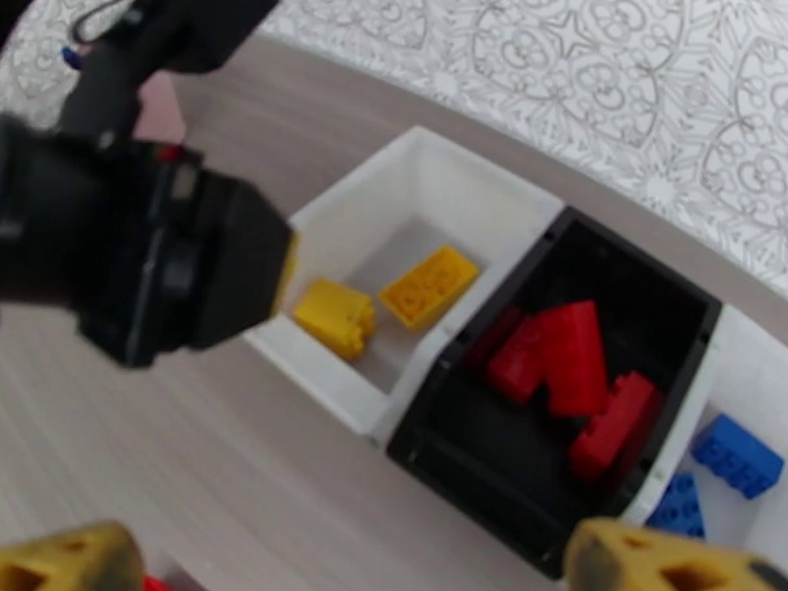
Tell me if the black bin located at (479, 435) is on the right or left side of the gripper as shown in the photo.
Answer:
right
Would the fingertips move past the yellow brick located at (421, 296) with the gripper advancing 12 centimeters?
Answer:
nope
If the robot moves its gripper to the left, does the gripper head away from the yellow brick located at (421, 296)?
Answer:
yep
To reach the black bin located at (479, 435) in this image, which way should the yellow brick located at (421, 296) go vertically?
Answer:
down
